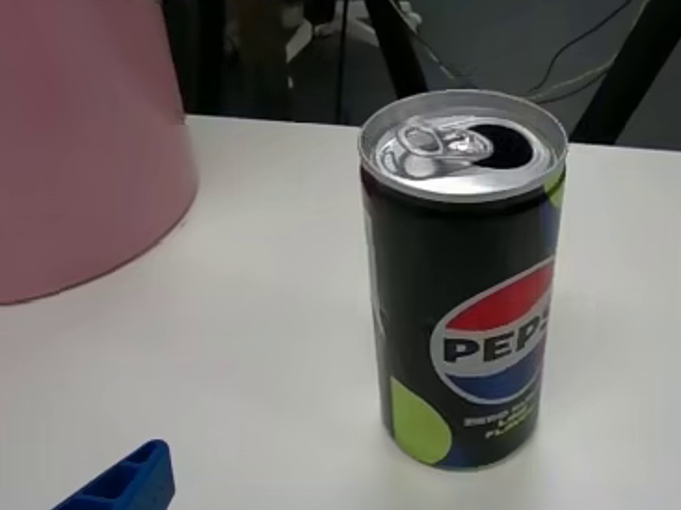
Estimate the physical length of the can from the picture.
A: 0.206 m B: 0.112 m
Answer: B
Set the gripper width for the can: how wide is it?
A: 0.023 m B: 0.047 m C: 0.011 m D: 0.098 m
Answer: B
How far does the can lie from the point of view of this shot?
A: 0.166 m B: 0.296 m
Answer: A
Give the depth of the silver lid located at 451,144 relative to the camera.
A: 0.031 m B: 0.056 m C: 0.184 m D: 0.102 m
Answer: C
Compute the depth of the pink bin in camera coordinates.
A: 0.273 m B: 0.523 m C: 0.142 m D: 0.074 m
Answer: A
